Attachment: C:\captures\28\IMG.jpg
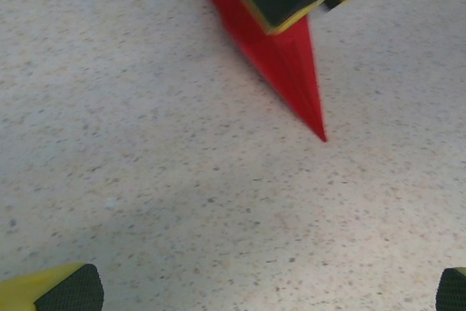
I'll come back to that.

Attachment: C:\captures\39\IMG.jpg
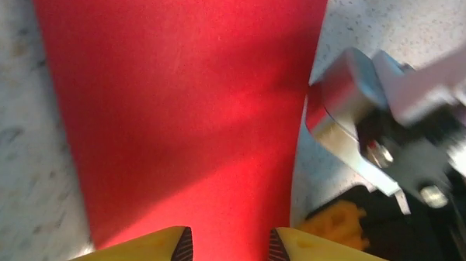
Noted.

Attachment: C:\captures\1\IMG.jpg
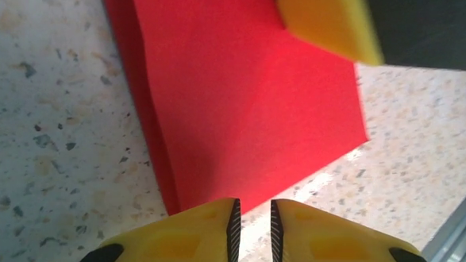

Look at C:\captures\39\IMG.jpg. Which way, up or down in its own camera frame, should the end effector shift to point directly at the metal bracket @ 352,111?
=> Up.
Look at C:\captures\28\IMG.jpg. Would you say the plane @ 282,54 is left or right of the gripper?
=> Right.
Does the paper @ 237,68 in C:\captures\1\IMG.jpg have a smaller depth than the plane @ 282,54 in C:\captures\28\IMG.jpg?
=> Yes.
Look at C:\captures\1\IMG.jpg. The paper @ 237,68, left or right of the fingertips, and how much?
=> Left 0.7 cm.
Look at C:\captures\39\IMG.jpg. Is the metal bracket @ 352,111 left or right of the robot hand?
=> Right.
